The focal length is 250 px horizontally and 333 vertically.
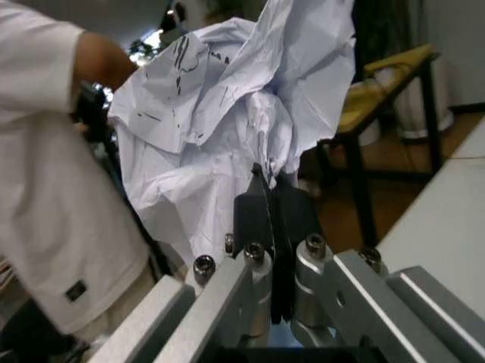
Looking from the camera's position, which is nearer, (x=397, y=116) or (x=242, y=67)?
(x=242, y=67)

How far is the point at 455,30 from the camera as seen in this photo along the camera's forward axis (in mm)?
1977

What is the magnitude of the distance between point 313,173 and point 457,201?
1770 mm

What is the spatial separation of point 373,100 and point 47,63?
1179 mm

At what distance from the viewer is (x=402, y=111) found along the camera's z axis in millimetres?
2073

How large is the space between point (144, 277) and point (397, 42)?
8.131 ft

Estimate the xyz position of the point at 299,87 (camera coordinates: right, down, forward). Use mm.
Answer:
(38, -47, 162)

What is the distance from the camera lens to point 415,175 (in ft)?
5.28

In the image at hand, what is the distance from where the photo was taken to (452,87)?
212.0 centimetres

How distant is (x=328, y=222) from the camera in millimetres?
1927

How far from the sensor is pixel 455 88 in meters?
2.11

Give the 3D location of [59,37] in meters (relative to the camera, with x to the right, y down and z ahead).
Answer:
(-0.373, -0.225, 0.493)

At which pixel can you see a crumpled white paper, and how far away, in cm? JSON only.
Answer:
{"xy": [228, 121], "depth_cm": 17.3}

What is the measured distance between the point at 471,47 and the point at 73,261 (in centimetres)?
278.4

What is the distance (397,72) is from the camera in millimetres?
1219

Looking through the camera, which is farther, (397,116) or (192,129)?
(397,116)

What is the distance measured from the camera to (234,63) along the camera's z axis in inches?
6.62

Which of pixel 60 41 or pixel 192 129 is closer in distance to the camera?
pixel 192 129
